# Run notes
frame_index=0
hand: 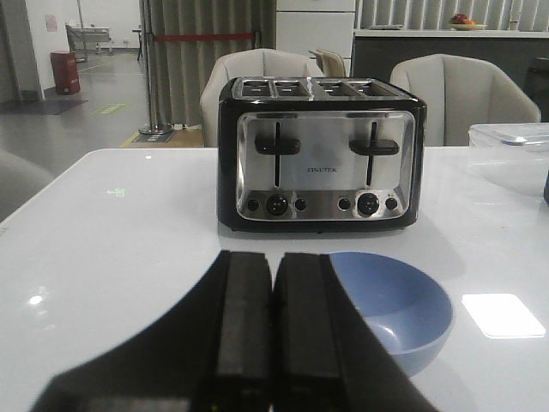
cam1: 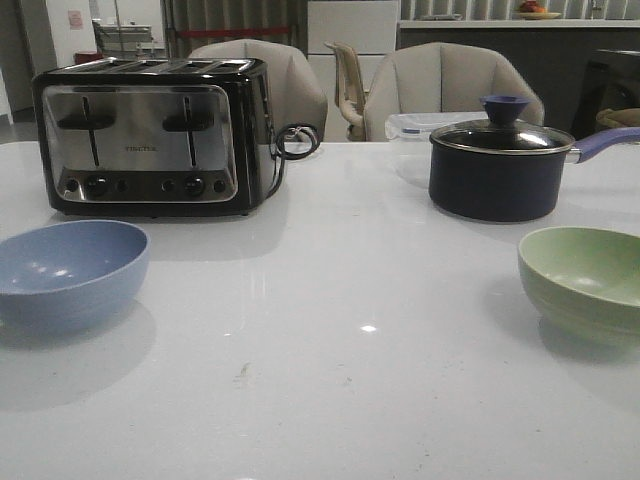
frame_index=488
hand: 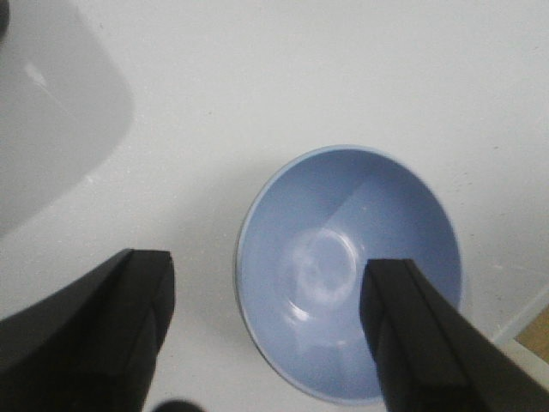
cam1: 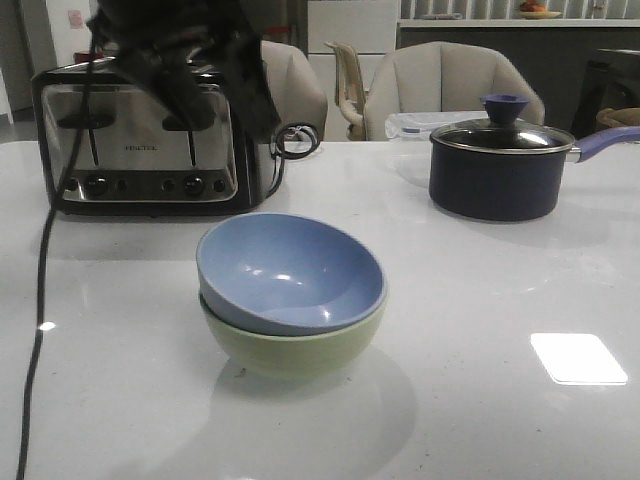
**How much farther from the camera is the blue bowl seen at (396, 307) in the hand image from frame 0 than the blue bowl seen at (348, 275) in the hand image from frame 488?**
3.5 inches

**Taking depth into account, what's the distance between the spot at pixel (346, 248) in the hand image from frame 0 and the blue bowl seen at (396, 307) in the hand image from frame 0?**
5.8 inches

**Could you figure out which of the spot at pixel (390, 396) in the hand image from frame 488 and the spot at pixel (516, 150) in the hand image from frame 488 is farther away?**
The spot at pixel (516, 150) in the hand image from frame 488

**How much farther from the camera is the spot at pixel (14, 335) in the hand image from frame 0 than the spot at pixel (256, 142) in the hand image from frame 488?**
2.8 inches

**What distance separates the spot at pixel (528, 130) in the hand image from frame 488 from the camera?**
13.0 inches

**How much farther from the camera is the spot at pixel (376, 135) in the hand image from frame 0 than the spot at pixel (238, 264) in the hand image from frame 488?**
11.6 inches

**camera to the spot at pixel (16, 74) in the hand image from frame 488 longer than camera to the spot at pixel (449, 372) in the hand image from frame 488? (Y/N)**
Y

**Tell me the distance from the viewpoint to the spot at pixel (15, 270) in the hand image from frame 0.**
18.8 inches

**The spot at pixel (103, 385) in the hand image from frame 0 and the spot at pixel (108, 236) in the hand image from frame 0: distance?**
20.9 inches

